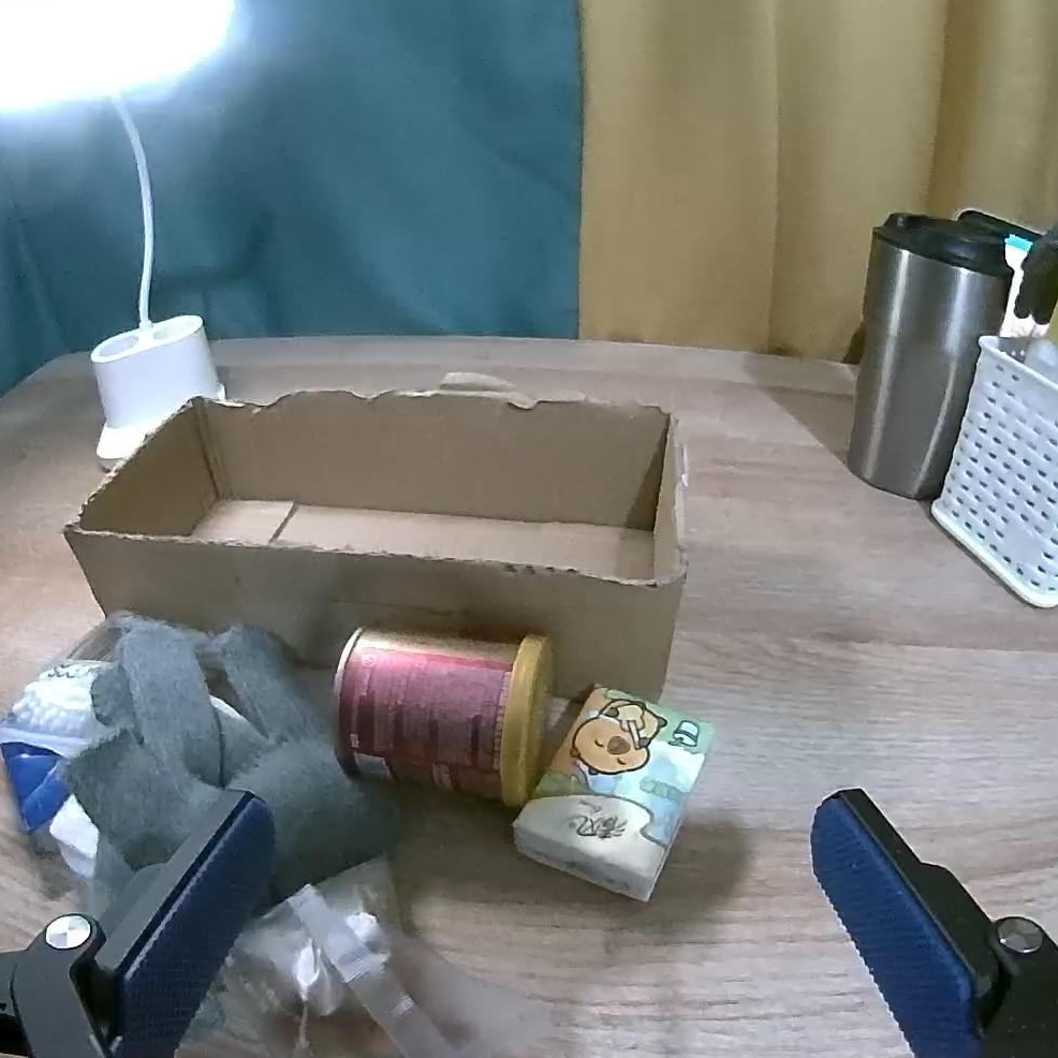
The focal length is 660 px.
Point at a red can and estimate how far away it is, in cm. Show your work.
Position in the image: (441, 710)
Edges: (438, 786), (444, 638)
Size in the image = √((444 − 438)² + (786 − 638)²) = 148 px
True size ≈ 4.7 cm
Depth = focal length × true size / size in the image = 660 × 4.7 / 148 = 21.0 cm
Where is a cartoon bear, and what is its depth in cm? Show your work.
Position in the image: (614, 739)
Edges: (583, 722), (649, 752)
Size in the image = √((649 − 583)² + (752 − 722)²) = 72 px
True size ≈ 2.5 cm
Depth = focal length × true size / size in the image = 660 × 2.5 / 72 = 22.9 cm
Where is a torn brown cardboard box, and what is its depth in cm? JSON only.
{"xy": [304, 516], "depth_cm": 34.1}
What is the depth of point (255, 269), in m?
0.52
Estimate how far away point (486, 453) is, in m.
0.31
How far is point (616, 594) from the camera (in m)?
0.21
